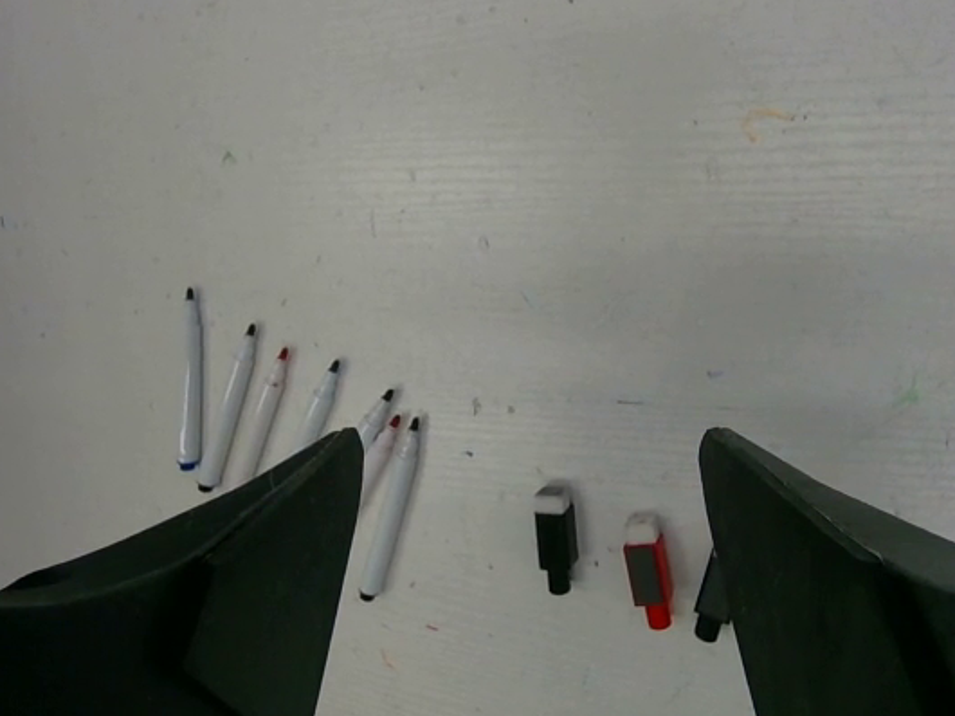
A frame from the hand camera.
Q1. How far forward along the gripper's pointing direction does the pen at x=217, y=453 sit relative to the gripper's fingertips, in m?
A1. 0.085

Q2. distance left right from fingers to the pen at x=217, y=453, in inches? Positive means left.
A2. 5.9

